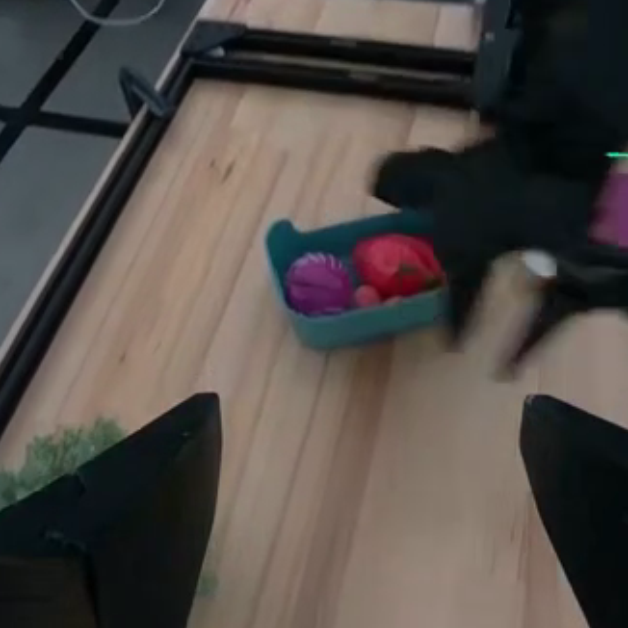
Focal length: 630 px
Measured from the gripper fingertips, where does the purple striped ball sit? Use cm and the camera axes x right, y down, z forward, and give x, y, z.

(-0.8, -4.9, 36.4)

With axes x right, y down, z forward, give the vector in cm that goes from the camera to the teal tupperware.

(3.2, -0.3, 44.7)

